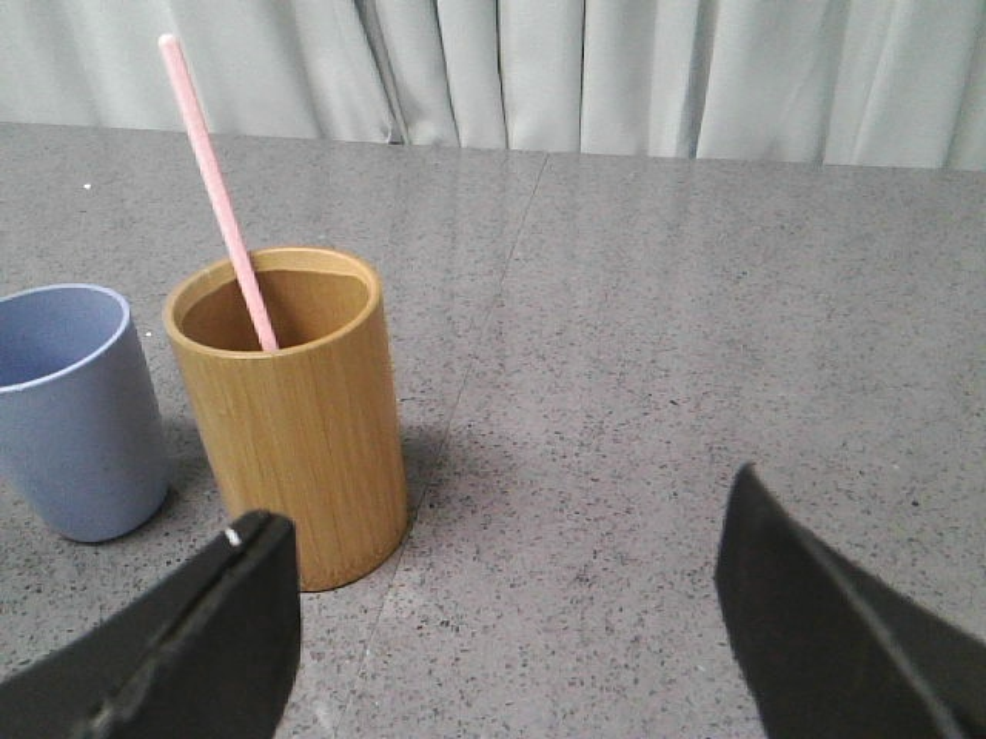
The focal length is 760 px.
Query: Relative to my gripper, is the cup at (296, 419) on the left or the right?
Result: Left.
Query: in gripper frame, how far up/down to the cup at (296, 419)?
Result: 5.2 centimeters down.
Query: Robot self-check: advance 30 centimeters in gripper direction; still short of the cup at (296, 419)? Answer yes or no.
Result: No.
